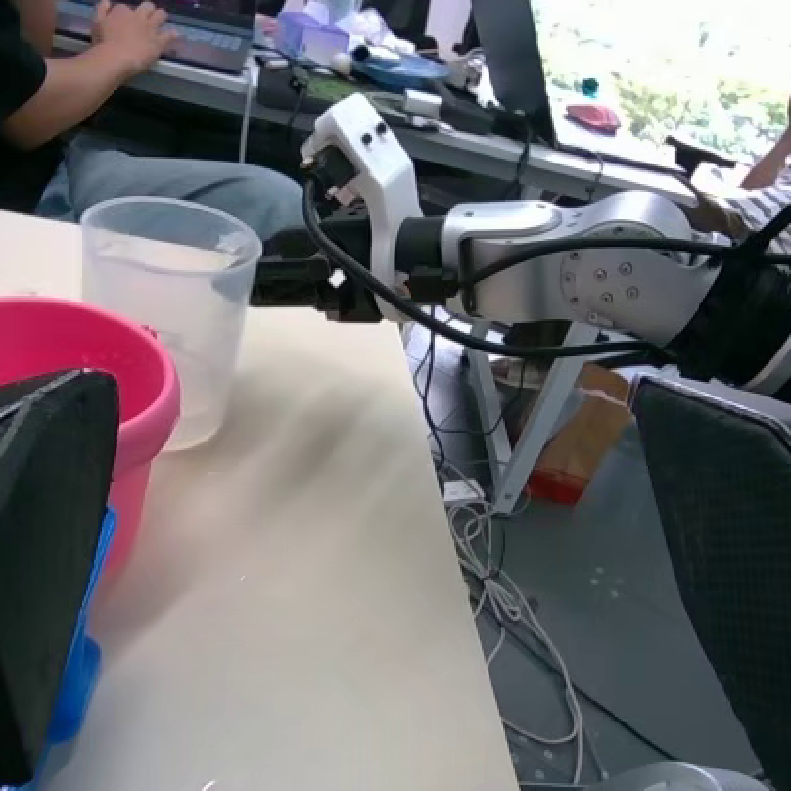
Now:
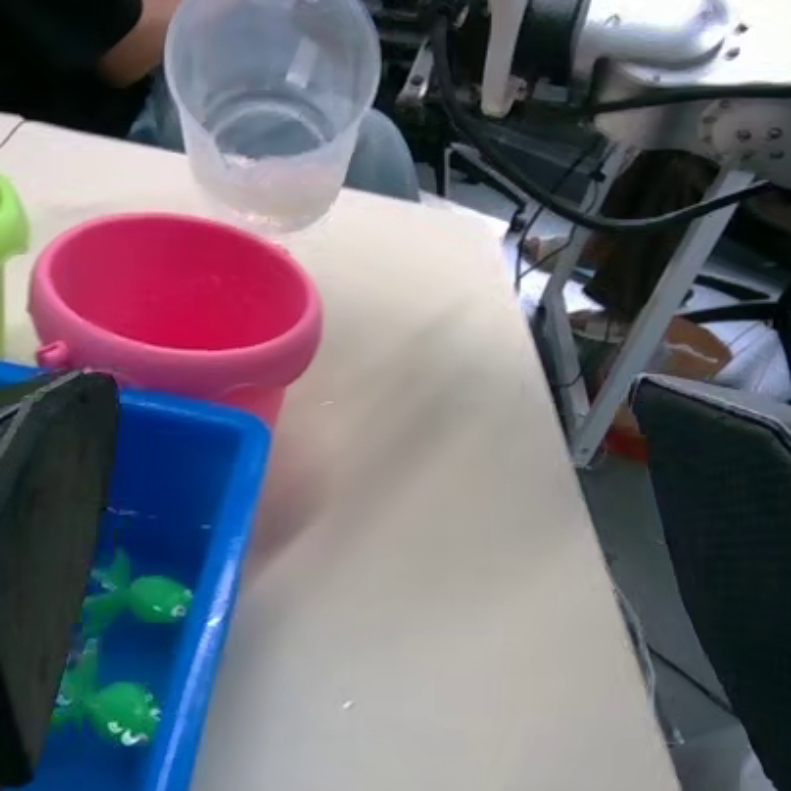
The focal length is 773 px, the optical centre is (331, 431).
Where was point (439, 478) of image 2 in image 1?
[316, 545]
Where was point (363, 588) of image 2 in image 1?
[229, 662]
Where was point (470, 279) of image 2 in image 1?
[361, 342]
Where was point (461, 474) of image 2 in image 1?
[337, 540]
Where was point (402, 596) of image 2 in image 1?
[269, 667]
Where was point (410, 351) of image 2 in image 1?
[295, 417]
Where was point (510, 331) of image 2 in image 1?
[396, 394]
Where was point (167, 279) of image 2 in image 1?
[32, 361]
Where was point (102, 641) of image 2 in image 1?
out of view
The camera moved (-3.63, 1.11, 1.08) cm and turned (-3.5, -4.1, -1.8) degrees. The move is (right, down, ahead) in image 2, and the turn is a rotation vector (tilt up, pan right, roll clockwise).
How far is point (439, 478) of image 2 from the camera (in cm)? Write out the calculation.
Match in image 1: (316, 545)
Lens distortion: small
Without the rotation = (316, 545) rotated by (3.5, 4.1, 1.8) degrees = (368, 498)
Disparity in x = 368 - 439 = -71 px
Pixels from centre = 368 - 331 = 37 px
Depth = (focal length * move right - pixels from centre * move ahead) / disparity = (773 * (-3.63) - 37 * 1.08) / (-71) = (-2805.99 - 39.96) / (-71) = -2845.95 / (-71) = 40.1 cm
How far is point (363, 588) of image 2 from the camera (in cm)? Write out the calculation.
Match in image 1: (229, 662)
Lens distortion: small
Without the rotation = (229, 662) rotated by (3.5, 4.1, 1.8) degrees = (280, 608)
Disparity in x = 280 - 363 = -83 px
Pixels from centre = 280 - 331 = -51 px
Depth = (focal length * move right - pixels from centre * move ahead) / disparity = (773 * (-3.63) - (-51) * 1.08) / (-83) = (-2805.99 - (-55.08)) / (-83) = -2750.91 / (-83) = 33.1 cm
